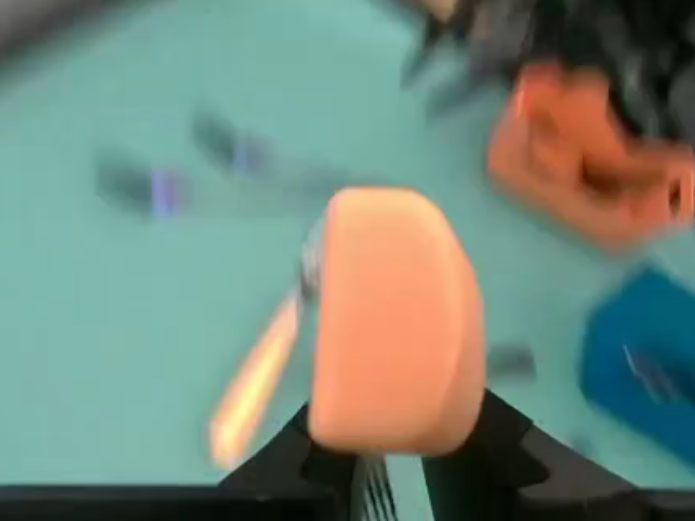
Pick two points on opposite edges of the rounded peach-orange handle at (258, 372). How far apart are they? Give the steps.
Physical size ≈ 13.7 cm
Opposite edges: (216, 463), (297, 291)
Size in pixels = √((297 − 216)² + (463 − 291)²) = 190 px
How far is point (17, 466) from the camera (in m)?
0.288
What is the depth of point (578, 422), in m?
0.438
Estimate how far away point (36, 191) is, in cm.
36.8
